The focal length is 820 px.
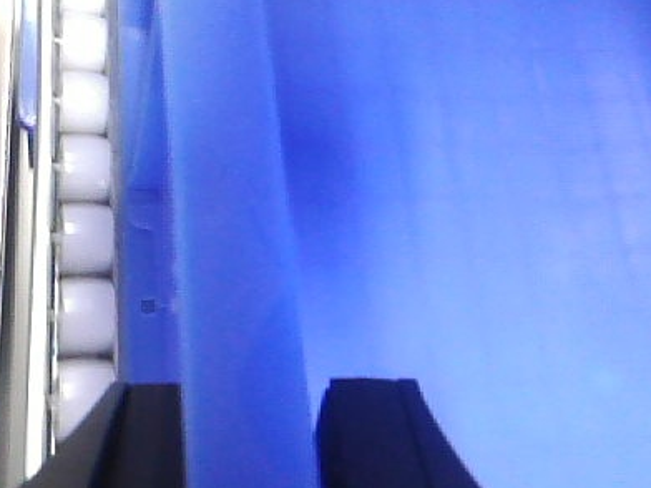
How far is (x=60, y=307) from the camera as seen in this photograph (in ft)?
1.091

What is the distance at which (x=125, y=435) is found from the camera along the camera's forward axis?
0.318ft

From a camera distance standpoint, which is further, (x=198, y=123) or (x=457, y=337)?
(x=457, y=337)

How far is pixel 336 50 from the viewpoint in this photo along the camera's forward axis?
31.0 centimetres

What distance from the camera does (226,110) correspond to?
0.120 m

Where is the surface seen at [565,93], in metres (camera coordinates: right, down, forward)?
(0.093, -0.059, 0.329)

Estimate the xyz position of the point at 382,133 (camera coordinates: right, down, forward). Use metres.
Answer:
(0.021, -0.041, 0.302)

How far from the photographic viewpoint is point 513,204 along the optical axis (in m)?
0.309

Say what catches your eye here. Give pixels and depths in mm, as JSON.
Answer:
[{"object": "smooth floor", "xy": [533, 168], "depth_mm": 317}]

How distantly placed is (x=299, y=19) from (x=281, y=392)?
0.790 feet

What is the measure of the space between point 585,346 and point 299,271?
0.101 m

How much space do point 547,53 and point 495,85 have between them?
2.8 cm

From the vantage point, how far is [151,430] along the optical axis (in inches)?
3.86

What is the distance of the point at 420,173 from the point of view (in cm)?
30.0

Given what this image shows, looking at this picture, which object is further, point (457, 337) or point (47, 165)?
point (47, 165)

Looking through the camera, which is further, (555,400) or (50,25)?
(50,25)

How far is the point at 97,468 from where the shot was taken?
88 mm
